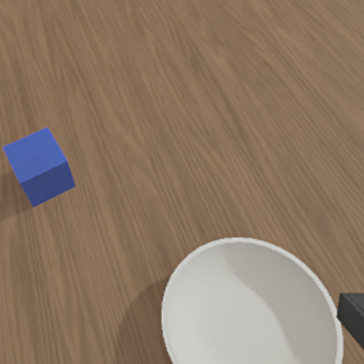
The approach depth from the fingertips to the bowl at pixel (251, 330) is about 9.8 centimetres.
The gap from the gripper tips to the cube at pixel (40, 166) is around 17.4 centimetres.
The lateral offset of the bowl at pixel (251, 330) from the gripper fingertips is 6.5 centimetres right.
